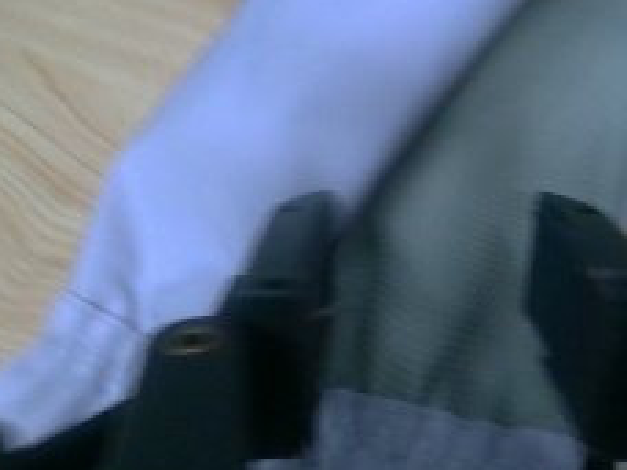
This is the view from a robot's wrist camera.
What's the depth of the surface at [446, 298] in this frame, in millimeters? about 98 mm
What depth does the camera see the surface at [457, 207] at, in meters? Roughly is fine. about 0.10 m
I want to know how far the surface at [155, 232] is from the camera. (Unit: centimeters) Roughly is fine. about 9 cm
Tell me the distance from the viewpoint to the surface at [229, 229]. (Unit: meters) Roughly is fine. about 0.09 m
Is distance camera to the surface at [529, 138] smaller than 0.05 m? no
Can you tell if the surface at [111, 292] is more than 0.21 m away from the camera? no
